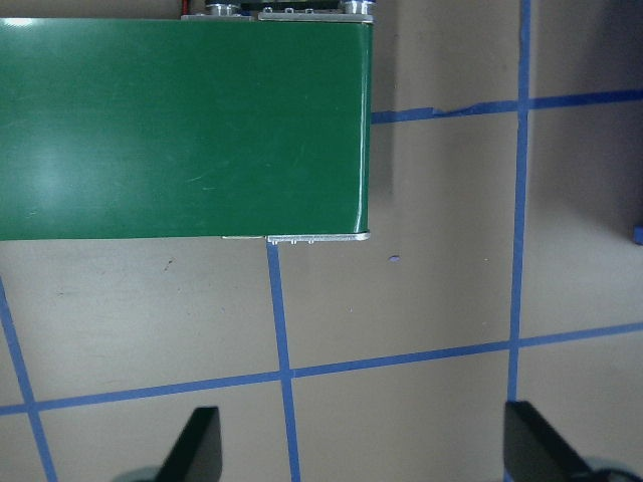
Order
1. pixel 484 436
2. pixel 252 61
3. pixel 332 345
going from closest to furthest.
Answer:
pixel 252 61 < pixel 332 345 < pixel 484 436

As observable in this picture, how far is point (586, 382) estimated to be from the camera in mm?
518

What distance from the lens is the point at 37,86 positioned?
314mm

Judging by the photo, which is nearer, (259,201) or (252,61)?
(252,61)

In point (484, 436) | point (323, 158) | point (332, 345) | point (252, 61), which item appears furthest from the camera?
point (484, 436)

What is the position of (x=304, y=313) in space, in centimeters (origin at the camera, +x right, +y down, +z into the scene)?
(-2.2, 7.4, 45.4)

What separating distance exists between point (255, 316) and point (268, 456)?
16.3 cm

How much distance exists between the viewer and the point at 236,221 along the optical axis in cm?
34.9

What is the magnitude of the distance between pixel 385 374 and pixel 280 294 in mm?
142

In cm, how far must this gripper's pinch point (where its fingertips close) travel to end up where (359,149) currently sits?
22.7

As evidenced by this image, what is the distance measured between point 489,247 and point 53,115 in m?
0.39

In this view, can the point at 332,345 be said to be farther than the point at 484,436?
No

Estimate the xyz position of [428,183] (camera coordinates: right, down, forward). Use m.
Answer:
(0.094, -0.051, 0.433)

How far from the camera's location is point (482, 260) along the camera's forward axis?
46.2 centimetres

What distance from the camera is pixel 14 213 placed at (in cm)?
33.2

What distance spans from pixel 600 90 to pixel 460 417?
1.181 feet

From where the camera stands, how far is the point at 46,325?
425 mm

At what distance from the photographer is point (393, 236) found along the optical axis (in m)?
0.44

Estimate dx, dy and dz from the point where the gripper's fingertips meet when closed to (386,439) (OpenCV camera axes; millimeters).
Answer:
(53, 160, 347)

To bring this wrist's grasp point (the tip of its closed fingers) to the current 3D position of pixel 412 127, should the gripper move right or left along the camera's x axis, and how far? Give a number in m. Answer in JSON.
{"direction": "right", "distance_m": 0.065}

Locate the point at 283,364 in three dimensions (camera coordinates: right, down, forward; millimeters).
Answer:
(-44, 127, 466)

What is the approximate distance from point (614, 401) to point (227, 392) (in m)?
0.43

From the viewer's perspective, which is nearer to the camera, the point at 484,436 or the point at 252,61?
the point at 252,61

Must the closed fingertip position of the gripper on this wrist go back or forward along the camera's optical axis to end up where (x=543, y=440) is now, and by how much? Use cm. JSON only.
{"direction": "back", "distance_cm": 4.0}

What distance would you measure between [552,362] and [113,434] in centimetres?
46.6

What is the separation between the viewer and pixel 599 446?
0.55 m

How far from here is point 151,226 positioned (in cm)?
34.4
